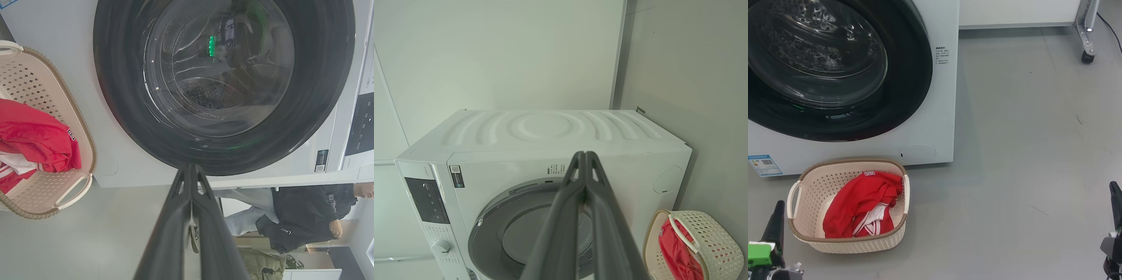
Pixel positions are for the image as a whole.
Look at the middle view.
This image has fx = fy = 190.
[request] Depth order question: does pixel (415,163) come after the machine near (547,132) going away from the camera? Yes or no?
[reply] no
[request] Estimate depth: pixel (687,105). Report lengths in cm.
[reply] 55.2 centimeters
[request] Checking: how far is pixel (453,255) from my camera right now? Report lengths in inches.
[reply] 21.0 inches
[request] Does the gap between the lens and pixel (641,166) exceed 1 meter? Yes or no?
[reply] no
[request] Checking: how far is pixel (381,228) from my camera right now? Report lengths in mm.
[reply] 1104 millimeters
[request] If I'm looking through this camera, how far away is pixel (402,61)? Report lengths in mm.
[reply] 795 millimeters
